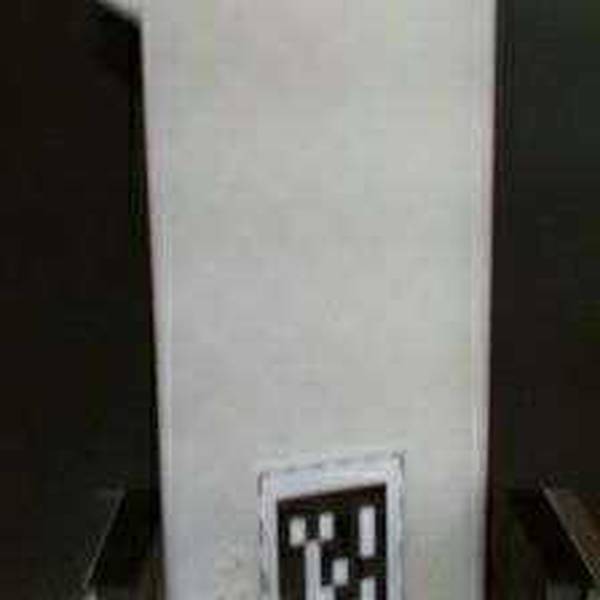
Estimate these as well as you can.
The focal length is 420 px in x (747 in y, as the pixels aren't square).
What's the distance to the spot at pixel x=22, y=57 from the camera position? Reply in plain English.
The spot at pixel x=22, y=57 is at a depth of 17.9 centimetres.
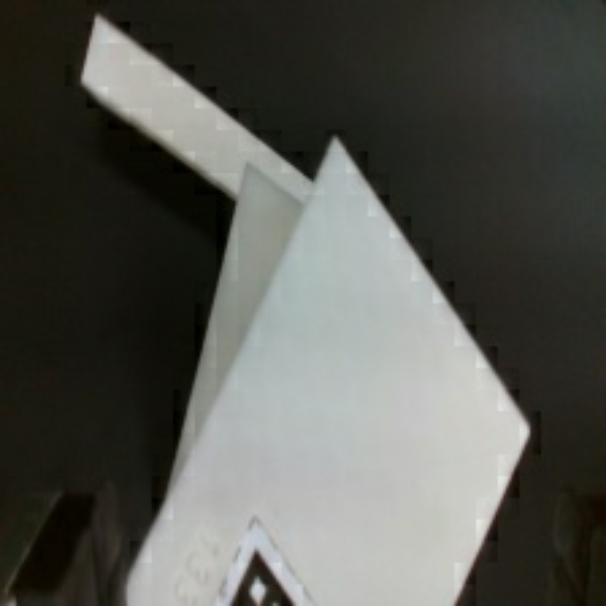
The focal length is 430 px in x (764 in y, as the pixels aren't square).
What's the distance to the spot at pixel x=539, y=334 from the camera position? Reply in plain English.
The spot at pixel x=539, y=334 is at a depth of 29.5 centimetres.
